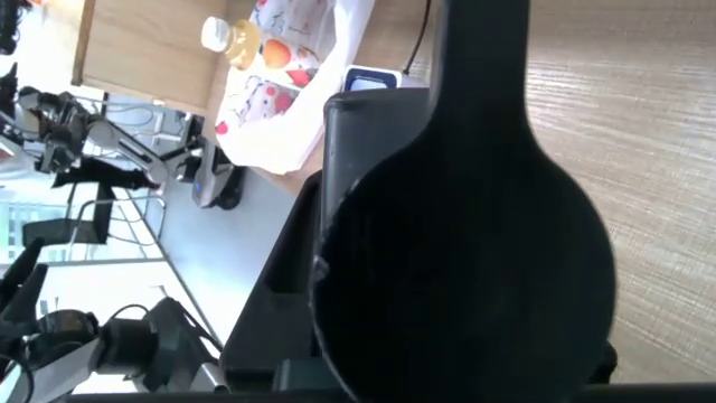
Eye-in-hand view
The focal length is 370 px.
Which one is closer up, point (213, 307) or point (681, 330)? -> point (681, 330)
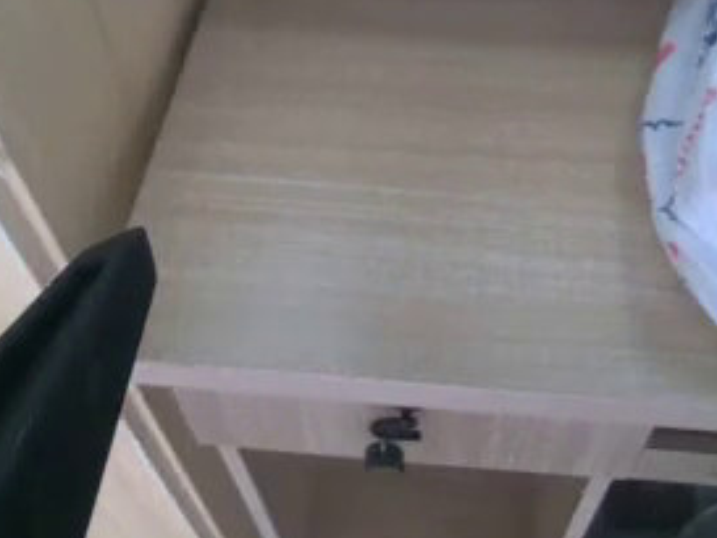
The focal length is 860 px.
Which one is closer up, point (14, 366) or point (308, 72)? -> point (14, 366)
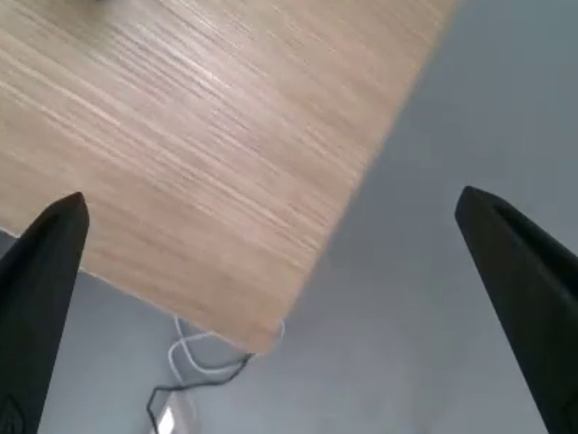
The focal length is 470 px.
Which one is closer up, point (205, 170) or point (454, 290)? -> point (205, 170)
